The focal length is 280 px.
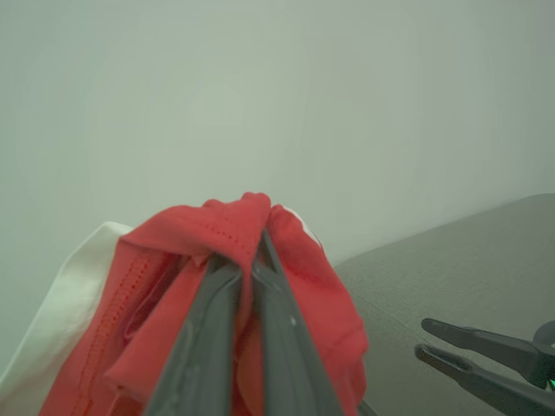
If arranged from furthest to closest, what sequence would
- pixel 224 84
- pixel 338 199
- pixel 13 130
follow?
pixel 338 199, pixel 224 84, pixel 13 130

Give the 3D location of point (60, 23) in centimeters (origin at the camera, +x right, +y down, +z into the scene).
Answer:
(-32.9, -28.6, 39.1)

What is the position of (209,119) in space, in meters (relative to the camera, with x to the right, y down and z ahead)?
(-0.131, -0.172, 0.541)

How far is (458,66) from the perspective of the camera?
80.9 cm

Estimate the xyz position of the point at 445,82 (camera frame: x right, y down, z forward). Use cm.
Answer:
(44.0, -33.1, 79.8)

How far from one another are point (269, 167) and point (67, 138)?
392 millimetres

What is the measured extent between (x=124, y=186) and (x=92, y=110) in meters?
0.140

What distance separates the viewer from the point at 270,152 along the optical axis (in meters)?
0.628

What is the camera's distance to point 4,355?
0.448 meters

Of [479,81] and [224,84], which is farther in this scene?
[479,81]

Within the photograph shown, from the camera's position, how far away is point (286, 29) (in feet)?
1.855

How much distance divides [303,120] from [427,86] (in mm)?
367

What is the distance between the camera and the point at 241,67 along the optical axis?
54.6cm

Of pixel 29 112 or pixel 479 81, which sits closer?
pixel 29 112

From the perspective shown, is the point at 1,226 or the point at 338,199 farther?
the point at 338,199

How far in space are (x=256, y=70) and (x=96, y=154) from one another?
34.2 centimetres

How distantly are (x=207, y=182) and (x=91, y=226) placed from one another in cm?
23.7

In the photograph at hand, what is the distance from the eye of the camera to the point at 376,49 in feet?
2.209

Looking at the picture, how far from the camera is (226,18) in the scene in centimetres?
50.8

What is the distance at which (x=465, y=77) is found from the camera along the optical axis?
830 mm

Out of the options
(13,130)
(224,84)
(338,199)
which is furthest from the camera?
(338,199)

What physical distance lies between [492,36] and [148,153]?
0.956 m

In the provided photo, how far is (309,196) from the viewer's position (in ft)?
2.337
